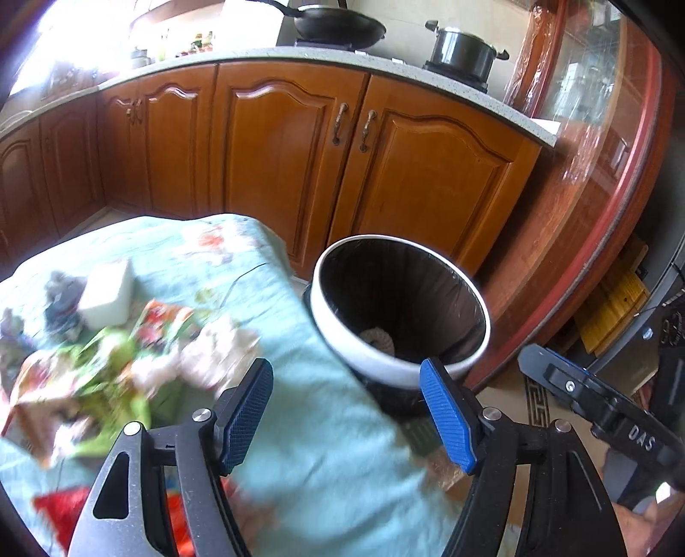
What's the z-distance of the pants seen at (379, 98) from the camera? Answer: No pants in view, so I can't say.
What's the depth of the white-rimmed bin in this frame? Answer: Roughly 21.3 centimetres from the viewpoint.
Where in the image do you see a teal flowered cloth, and how far from the camera (in cm)? Answer: (321, 449), 16.4 centimetres
